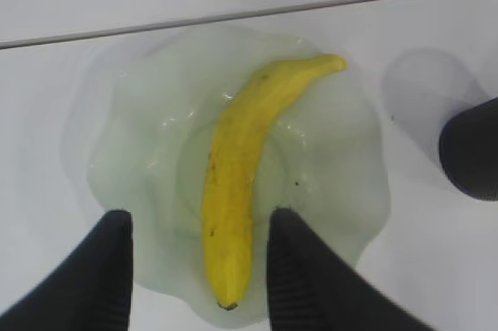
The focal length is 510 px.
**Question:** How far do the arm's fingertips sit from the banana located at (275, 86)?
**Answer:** Looks like 28.4 cm.

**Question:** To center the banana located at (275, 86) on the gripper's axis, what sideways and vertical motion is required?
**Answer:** Move the gripper 6.0 cm right and 5.0 cm down.

